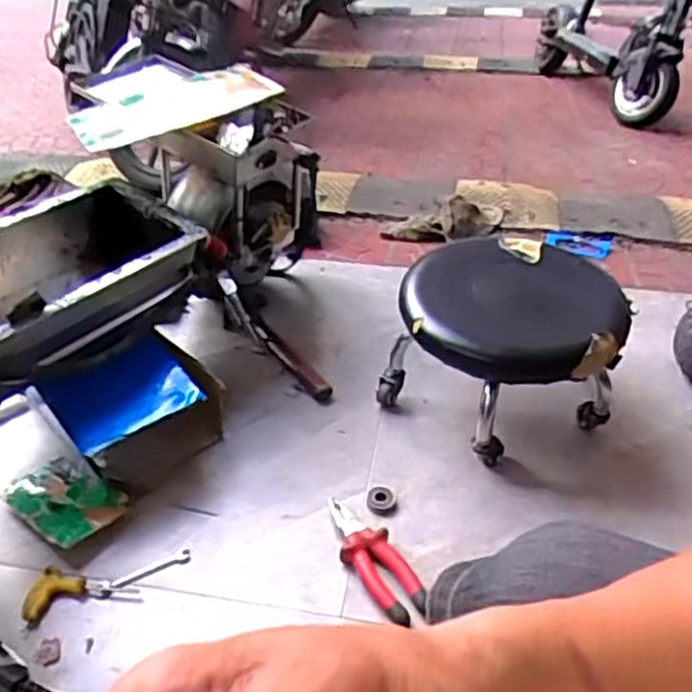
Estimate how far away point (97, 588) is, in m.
0.878
